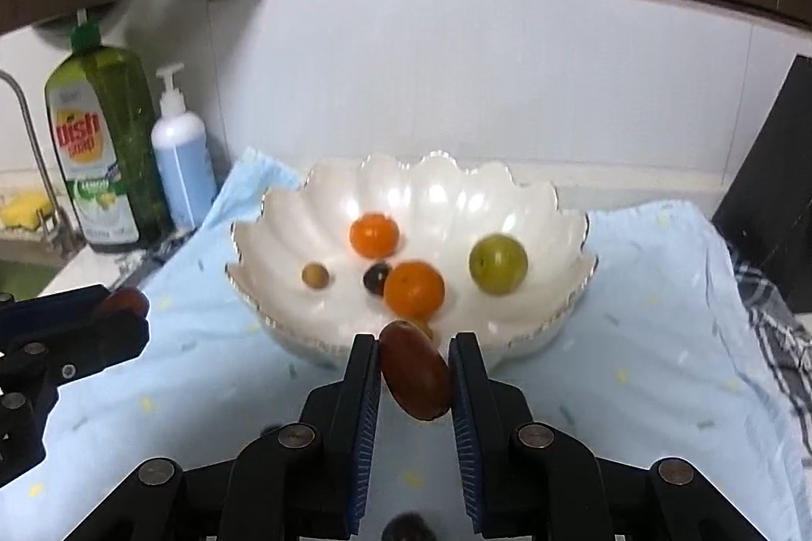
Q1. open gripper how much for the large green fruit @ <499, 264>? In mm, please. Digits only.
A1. 48

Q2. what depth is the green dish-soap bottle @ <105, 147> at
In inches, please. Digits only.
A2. 15

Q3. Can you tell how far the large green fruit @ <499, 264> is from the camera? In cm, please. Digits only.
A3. 36

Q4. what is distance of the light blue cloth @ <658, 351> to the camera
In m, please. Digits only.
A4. 0.32

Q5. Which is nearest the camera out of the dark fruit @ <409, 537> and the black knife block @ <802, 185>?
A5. dark fruit

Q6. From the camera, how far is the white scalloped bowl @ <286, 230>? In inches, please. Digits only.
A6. 16

